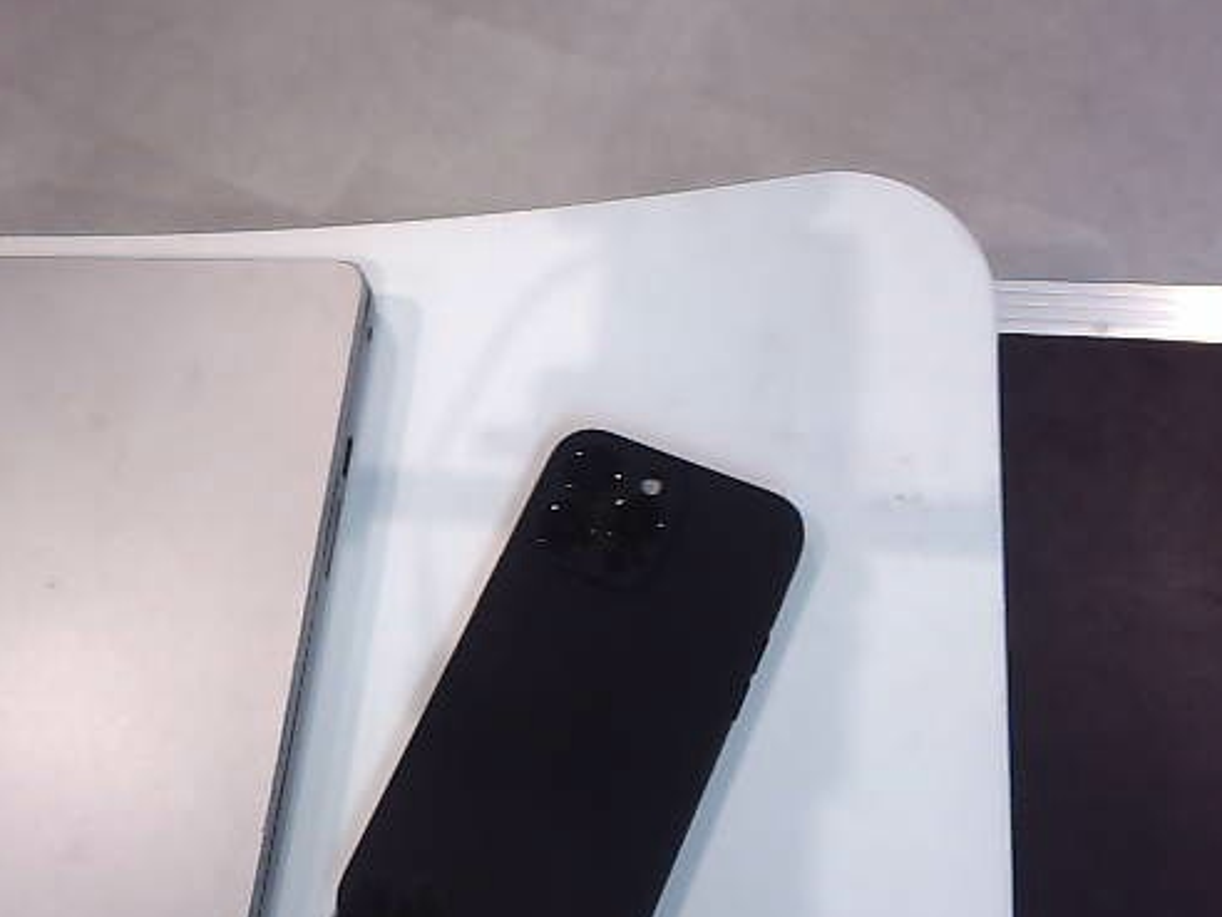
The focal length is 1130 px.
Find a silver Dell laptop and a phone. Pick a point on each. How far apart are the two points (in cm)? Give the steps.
Silver Dell laptop: at (21, 498), depth ~ 36.3 cm
Phone: at (545, 791), depth ~ 31.1 cm
Gap across the image ~ 18.4 cm
Depth gap = 36.3 - 31.1 = 5.2 cm
Total distance = sqrt(gap across the image**2 + depth gap**2) = sqrt(18.4**2 + 5.2**2) = 19.1 cm
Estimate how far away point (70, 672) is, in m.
0.338
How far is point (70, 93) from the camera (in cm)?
139.2
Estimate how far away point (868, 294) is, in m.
0.358
